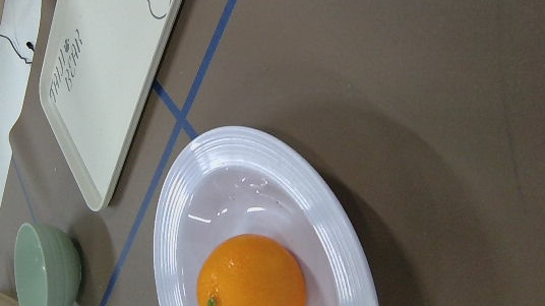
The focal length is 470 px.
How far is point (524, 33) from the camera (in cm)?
21.8
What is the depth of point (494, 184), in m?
0.227
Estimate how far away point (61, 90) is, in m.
0.661
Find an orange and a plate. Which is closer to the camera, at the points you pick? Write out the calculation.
Orange: at (251, 291), depth: about 28.4 cm
Plate: at (238, 181), depth: about 33.7 cm
Compare the depths: 28.4 < 33.7
Answer: orange
